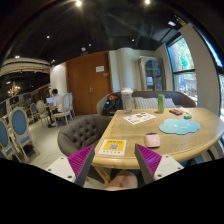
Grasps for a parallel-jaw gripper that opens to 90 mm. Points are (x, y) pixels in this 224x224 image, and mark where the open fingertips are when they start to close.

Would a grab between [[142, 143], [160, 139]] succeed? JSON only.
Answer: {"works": true}

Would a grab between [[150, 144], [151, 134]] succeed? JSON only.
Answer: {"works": false, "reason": "finger_hits_object"}

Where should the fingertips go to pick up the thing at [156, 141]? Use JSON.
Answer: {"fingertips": [[142, 141], [160, 140]]}

